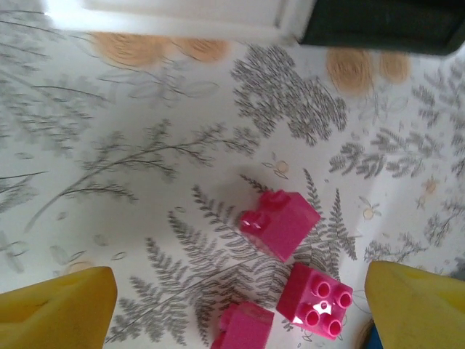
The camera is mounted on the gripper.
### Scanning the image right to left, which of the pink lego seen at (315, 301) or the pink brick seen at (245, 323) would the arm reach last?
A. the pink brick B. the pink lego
A.

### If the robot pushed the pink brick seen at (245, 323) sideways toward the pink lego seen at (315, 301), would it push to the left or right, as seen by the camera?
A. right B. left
A.

